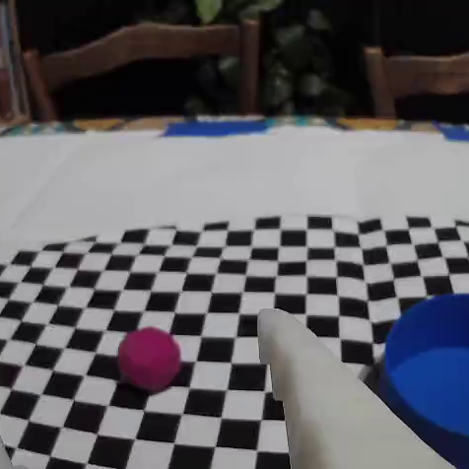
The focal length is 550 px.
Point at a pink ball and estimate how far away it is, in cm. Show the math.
Position in the image: (149, 354)
Edge pixels: (119, 348), (178, 368)
Size in pixels = sqrt((178 - 119)^2 + (368 - 348)^2) = 62 px
Real size ≈ 3.2 cm
Depth = focal length * real size / size in pixels = 550 * 3.2 / 62 = 28.4 cm
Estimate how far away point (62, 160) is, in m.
0.56
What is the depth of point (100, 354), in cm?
30.5
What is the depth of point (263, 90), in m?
0.97
